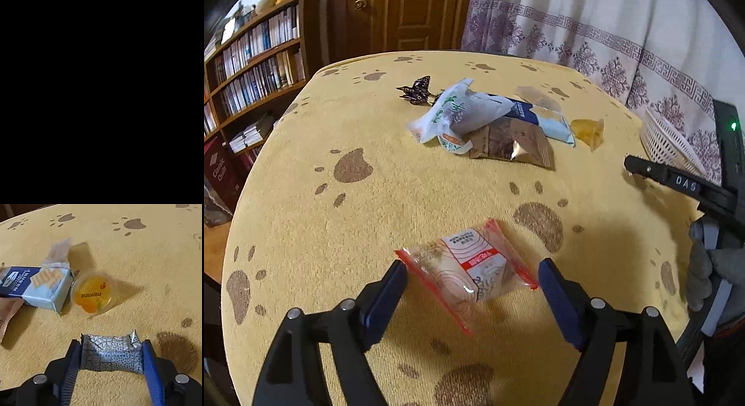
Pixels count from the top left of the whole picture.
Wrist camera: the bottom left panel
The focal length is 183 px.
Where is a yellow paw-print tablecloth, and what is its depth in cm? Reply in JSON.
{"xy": [170, 247], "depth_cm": 23.7}
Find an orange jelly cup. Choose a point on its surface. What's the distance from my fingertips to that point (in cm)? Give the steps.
Where the fingertips would meet: pixel (111, 349), depth ≈ 12.9 cm
Orange jelly cup: pixel (93, 293), depth ≈ 17.1 cm
Forward = object depth - fingertip depth = 17.1 - 12.9 = 4.2 cm
Right of the fingertips ≈ -1.6 cm
Down from the fingertips ≈ -4.2 cm
Total distance = √(forward² + right² + down²) = √(4.2² + (-1.6)² + (-4.2)²) = 6.2 cm
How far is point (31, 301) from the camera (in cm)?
19.6
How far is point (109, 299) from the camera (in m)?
0.180
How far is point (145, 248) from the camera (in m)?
0.243
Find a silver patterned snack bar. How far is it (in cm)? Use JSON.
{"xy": [111, 352], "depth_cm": 11.8}
